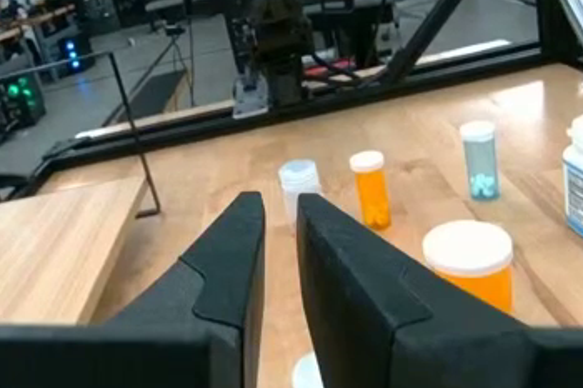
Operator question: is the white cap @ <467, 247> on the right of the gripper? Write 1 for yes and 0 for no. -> 1
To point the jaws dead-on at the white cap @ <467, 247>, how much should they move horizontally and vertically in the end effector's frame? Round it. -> You'd move 12cm to the right and 10cm down.
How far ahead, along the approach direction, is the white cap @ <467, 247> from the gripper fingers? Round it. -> 15cm or so.
